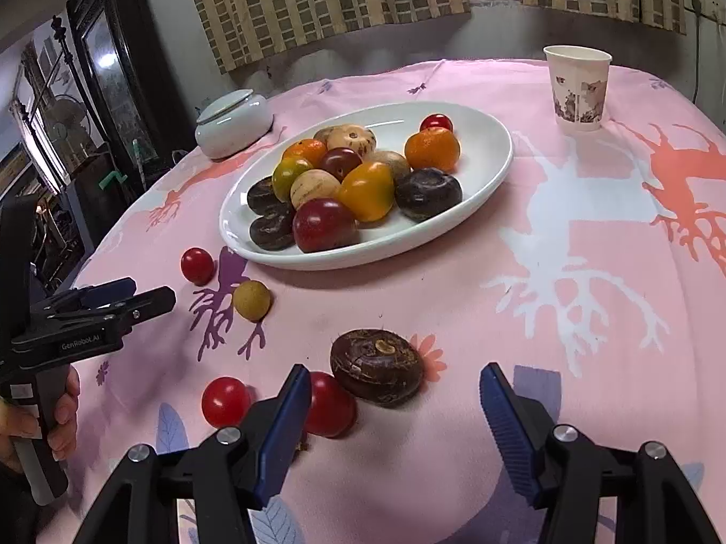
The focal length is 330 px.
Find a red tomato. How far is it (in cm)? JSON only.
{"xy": [225, 396], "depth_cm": 15.0}
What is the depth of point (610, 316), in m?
0.148
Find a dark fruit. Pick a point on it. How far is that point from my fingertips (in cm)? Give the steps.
Where the fingertips would meet: pixel (400, 376), depth ≈ 12.9 cm
Dark fruit: pixel (376, 365), depth ≈ 13.8 cm
Ahead = object depth − fingertip depth = 13.8 − 12.9 = 0.9 cm
Right of the fingertips ≈ -1.0 cm
Down from the fingertips ≈ -0.2 cm
Distance = √(ahead² + right² + down²) = √(0.9² + (-1.0)² + (-0.2)²) = 1.4 cm
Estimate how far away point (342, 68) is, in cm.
93.6
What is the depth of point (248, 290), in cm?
19.7
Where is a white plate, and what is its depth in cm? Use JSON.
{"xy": [486, 143], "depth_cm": 25.9}
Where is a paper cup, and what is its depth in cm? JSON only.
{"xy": [579, 70], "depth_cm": 22.3}
